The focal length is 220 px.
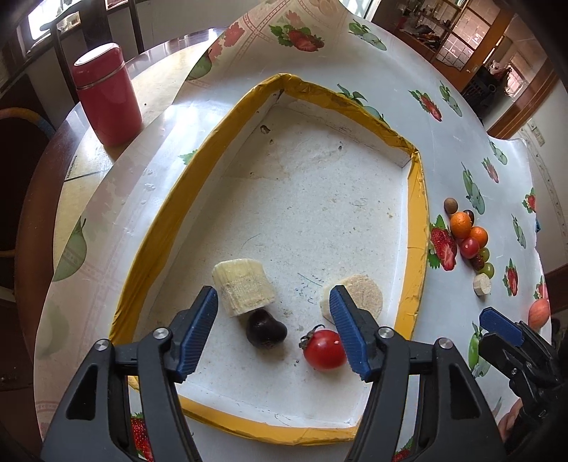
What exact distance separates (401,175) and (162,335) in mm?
280

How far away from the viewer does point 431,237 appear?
21.2 centimetres

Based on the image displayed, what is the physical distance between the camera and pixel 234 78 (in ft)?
0.756

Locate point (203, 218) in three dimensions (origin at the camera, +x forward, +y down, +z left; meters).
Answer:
(0.169, -0.012, 0.056)

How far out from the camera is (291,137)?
215 mm

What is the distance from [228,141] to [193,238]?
8.5 cm

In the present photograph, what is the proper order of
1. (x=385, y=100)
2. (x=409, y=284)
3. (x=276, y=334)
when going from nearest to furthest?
(x=276, y=334)
(x=409, y=284)
(x=385, y=100)

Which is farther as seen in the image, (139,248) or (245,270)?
(245,270)

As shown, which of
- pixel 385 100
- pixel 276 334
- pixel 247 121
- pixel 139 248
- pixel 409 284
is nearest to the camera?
pixel 139 248

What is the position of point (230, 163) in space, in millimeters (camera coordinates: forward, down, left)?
(190, -63, 39)

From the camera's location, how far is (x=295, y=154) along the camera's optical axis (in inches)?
8.20

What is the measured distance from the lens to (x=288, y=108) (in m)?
0.227

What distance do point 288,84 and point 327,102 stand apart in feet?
0.158

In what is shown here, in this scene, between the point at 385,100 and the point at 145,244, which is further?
the point at 385,100

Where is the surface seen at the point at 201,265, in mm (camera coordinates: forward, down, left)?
(157, 24, 53)

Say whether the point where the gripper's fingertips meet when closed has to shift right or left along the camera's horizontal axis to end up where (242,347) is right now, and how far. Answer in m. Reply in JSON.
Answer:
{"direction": "left", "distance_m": 0.021}

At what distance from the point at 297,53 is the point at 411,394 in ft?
1.504

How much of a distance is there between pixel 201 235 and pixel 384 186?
0.196m

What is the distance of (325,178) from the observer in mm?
207

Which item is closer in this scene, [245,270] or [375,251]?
[245,270]

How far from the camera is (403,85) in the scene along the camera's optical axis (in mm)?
266

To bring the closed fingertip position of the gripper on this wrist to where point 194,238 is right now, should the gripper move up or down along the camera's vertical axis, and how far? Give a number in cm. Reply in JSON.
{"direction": "up", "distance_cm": 3.0}

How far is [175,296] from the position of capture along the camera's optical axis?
14.5cm

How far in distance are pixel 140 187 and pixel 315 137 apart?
0.187 m

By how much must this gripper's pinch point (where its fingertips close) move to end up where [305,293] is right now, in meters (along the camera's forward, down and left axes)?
(0.033, 0.011, -0.025)

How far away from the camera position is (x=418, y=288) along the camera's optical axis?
0.468 feet

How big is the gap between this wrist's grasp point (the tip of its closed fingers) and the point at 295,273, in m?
0.041
